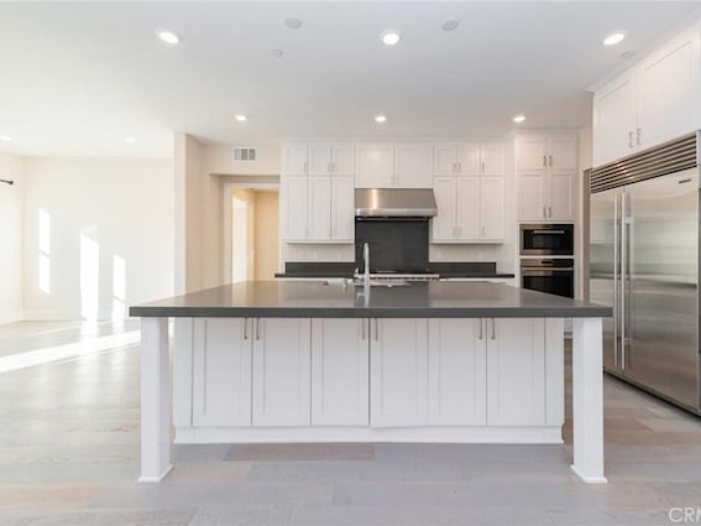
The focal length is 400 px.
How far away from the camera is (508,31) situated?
276 cm

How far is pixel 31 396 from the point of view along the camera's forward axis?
318 cm

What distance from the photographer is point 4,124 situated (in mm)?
5089

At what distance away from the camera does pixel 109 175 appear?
22.4 feet

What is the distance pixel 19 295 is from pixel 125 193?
236cm

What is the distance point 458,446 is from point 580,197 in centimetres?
395

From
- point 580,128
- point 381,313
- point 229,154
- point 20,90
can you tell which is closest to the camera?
point 381,313

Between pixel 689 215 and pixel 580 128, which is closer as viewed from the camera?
pixel 689 215

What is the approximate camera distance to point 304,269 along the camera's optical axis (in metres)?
5.63

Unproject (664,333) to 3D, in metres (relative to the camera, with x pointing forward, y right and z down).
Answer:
(2.77, 2.25, 0.50)

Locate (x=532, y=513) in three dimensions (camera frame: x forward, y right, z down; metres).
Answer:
(1.63, 0.76, 1.04)

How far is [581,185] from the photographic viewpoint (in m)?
4.88

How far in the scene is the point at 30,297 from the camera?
685 centimetres

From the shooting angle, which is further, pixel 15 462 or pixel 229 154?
pixel 229 154

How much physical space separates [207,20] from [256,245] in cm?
600

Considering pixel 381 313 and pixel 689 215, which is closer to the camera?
pixel 381 313

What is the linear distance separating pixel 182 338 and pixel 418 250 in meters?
3.89

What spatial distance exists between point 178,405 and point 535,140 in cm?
482

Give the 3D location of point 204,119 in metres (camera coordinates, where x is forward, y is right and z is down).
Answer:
(4.70, -1.68, -1.66)

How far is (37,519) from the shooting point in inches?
66.9

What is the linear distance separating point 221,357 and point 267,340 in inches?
10.5

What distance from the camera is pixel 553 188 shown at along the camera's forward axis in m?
4.91

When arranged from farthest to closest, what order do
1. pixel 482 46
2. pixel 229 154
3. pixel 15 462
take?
pixel 229 154, pixel 482 46, pixel 15 462
